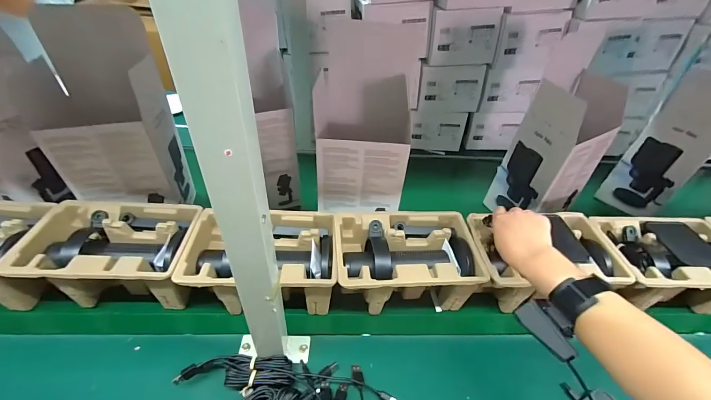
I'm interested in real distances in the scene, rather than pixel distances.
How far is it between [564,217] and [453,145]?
1.189 feet

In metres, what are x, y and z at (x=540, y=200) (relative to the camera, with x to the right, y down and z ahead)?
(0.351, 0.000, 0.619)

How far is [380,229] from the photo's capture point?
1.785 ft

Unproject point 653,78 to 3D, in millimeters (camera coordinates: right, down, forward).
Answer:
(738, -300, 807)

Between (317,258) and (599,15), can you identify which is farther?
(599,15)

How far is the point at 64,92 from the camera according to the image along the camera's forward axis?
531 mm

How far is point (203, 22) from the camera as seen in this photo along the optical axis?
188 mm

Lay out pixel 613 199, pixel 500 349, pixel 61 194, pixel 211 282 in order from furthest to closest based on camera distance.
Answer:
pixel 613 199
pixel 61 194
pixel 500 349
pixel 211 282

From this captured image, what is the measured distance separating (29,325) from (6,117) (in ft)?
1.06

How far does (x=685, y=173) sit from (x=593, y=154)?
0.770 ft

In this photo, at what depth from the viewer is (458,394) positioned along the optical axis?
44.9 cm

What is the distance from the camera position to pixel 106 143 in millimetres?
496

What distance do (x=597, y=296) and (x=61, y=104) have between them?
80.3cm

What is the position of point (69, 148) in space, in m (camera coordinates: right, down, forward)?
(-0.430, -0.077, 0.491)

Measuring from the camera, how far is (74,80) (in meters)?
0.54

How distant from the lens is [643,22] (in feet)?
2.35

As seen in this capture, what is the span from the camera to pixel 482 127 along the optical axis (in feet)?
2.85

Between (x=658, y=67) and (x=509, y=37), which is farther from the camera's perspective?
(x=658, y=67)

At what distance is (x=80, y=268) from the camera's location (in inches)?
17.24

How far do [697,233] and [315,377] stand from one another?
69.0 centimetres

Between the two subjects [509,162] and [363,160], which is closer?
[363,160]

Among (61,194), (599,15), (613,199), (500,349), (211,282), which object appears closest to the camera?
(211,282)

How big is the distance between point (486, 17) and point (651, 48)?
1.398 feet
